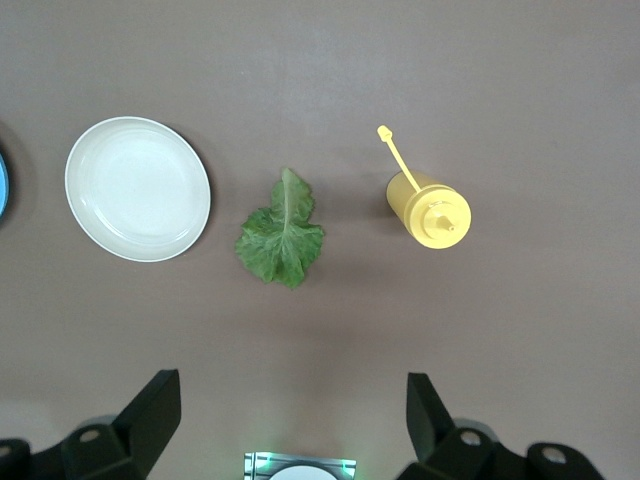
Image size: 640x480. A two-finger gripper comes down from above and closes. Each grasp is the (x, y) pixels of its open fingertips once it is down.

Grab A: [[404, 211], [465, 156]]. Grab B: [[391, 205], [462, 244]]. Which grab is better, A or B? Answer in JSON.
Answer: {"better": "B", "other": "finger_hits_object"}

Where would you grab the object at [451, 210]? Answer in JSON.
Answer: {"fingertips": [[399, 242], [460, 177]]}

